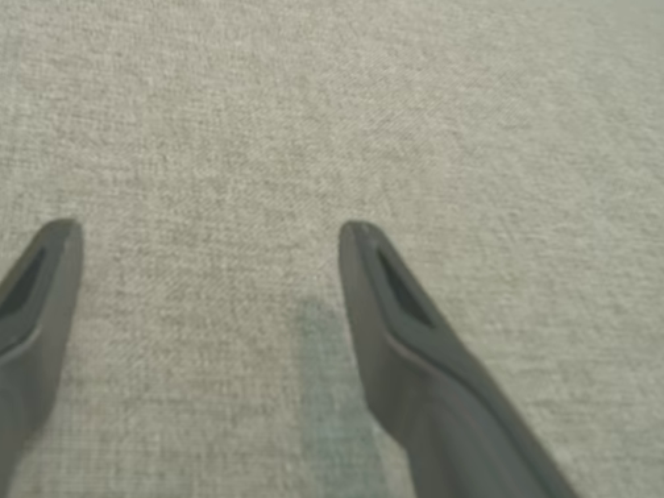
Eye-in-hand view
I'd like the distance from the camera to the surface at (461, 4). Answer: Roughly 0.226 meters.
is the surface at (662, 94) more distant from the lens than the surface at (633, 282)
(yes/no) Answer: Yes.
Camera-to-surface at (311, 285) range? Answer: 0.117 meters from the camera.
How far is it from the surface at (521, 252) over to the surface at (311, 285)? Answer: 0.052 meters or so.
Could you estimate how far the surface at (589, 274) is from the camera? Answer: It's about 0.150 meters away.
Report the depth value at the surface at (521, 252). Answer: Around 0.146 meters.
